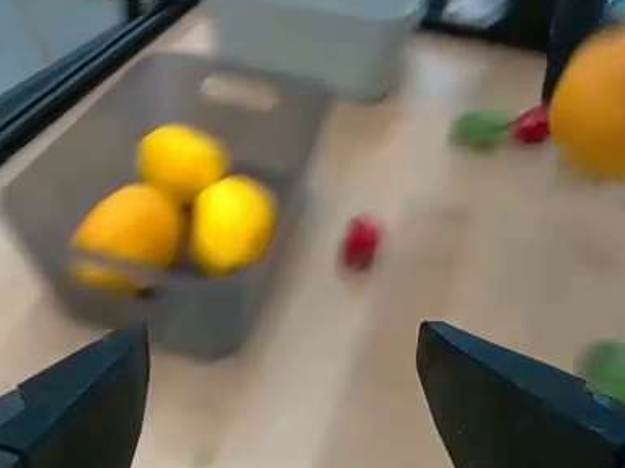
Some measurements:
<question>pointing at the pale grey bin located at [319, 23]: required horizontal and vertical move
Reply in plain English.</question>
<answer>In the wrist camera view, aligning the jaws with the pale grey bin located at [319, 23] takes a move of 6 centimetres right and 9 centimetres up.</answer>
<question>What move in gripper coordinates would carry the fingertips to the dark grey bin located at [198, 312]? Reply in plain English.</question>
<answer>The TCP reaches the dark grey bin located at [198, 312] after a tool-frame translation of 3 centimetres left, 6 centimetres down and 14 centimetres forward.</answer>
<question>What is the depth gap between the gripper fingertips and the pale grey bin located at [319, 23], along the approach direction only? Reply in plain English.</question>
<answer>The forward distance from the fingertips along the tool axis to the pale grey bin located at [319, 23] is 39 centimetres.</answer>
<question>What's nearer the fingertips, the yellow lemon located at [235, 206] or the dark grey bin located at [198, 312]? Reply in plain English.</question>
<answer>Of the dark grey bin located at [198, 312] and the yellow lemon located at [235, 206], the fingertips are closer to the dark grey bin.</answer>
